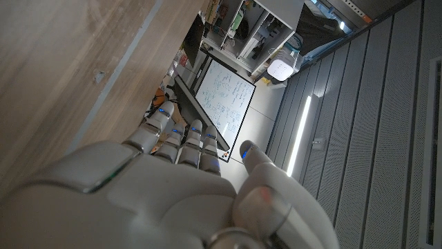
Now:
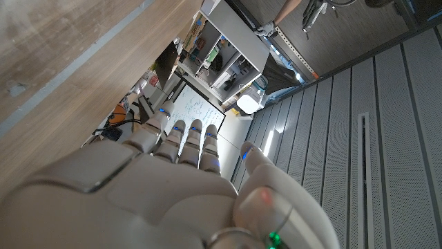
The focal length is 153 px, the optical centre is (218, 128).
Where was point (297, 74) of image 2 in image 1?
[341, 23]
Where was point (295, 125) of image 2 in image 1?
[338, 86]
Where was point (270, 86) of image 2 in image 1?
[306, 44]
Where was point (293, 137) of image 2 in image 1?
[336, 101]
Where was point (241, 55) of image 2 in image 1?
[269, 14]
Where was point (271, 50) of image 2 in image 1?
[306, 0]
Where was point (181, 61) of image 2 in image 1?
[205, 35]
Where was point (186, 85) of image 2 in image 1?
[213, 60]
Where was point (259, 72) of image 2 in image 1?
[292, 30]
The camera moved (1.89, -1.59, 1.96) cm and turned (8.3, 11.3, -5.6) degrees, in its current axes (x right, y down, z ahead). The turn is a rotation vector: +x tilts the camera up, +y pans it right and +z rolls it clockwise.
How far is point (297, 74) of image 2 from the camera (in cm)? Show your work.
In image 1: (341, 23)
Lens distortion: small, but non-square pixels can throw off triangulation
Depth by eye ≈ 228.3 cm
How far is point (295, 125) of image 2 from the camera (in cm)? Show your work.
In image 1: (338, 86)
Lens distortion: small
With the camera's turn undone = (338, 86) rotated by (-8.3, -11.3, 5.6) degrees = (295, 121)
Shift in y = 121 - 125 = -4 px, too small to triangulate
Depth by eye ≈ 214.8 cm
